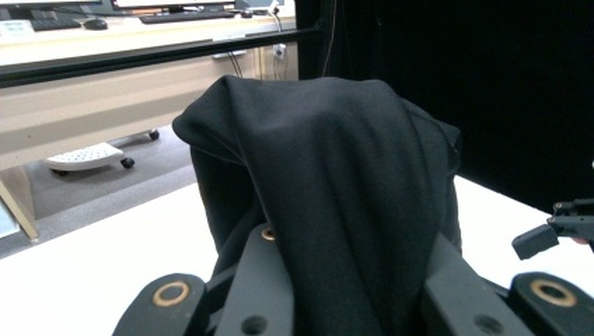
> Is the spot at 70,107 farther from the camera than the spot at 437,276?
Yes.
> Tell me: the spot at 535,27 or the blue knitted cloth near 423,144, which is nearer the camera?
I can't find the blue knitted cloth in this picture.
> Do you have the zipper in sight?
No.
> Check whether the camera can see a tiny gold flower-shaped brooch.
No.
